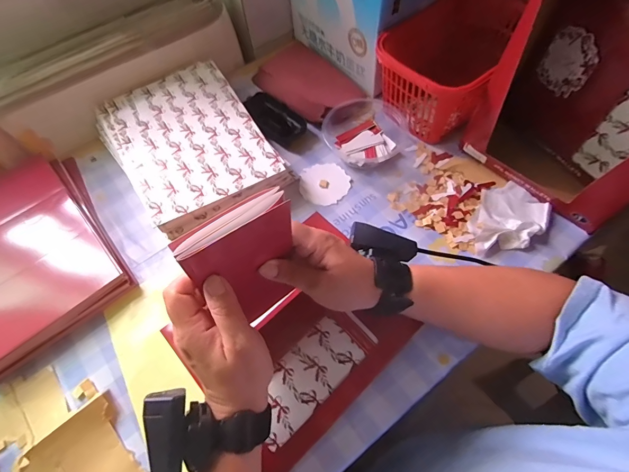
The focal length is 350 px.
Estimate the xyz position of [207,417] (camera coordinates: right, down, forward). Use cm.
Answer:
(-7.9, 13.4, 25.8)

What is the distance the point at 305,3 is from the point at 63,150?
0.44 meters

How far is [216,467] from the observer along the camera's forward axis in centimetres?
25.6

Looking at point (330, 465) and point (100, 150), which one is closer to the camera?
point (330, 465)

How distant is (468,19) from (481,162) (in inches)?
9.05

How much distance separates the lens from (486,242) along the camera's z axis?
42.1 cm

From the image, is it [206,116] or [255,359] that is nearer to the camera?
[255,359]

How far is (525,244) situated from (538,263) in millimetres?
28

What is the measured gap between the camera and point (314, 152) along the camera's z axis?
1.702 ft

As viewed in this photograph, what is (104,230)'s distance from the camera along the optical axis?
47.2 cm

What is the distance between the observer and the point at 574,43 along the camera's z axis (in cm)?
38.5

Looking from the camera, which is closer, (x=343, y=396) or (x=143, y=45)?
(x=343, y=396)

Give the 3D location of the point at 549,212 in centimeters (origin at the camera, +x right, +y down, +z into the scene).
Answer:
(29.1, -2.9, 43.3)

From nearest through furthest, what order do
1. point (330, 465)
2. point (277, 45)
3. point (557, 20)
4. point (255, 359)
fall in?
point (255, 359) < point (330, 465) < point (557, 20) < point (277, 45)

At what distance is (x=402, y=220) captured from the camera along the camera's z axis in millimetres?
452

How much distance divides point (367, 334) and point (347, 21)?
438 millimetres

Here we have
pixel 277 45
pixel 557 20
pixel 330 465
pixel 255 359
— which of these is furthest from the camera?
pixel 277 45

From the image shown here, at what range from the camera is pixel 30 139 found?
50.4cm

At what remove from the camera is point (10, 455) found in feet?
1.14

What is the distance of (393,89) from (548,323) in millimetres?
345

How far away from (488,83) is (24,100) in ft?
1.96

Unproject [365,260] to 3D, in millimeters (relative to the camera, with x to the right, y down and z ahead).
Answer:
(46, 23, 322)

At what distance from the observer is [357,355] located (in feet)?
1.18
